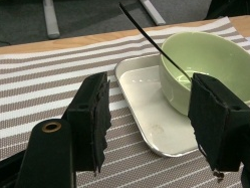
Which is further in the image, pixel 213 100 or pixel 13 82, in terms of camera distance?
pixel 13 82

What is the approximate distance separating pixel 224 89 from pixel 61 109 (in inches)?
8.17

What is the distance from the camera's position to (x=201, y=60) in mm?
294

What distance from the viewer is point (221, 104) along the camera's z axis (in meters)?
0.076

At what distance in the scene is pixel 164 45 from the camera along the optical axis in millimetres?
253

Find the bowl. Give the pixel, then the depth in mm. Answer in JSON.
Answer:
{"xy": [212, 69], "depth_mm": 295}

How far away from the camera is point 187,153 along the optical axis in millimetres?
220

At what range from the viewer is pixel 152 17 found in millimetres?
1537

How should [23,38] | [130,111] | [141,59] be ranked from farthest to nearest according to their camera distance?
[23,38] > [141,59] > [130,111]

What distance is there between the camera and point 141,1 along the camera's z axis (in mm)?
1659

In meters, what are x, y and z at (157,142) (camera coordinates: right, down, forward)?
(0.037, 0.053, 0.242)

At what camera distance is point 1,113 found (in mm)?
246

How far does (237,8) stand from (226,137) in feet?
4.963

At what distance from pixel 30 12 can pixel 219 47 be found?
1514mm

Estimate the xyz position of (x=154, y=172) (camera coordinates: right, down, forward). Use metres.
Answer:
(0.029, 0.079, 0.222)

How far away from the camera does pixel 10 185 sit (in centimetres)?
6.2

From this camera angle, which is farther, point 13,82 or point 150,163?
point 13,82
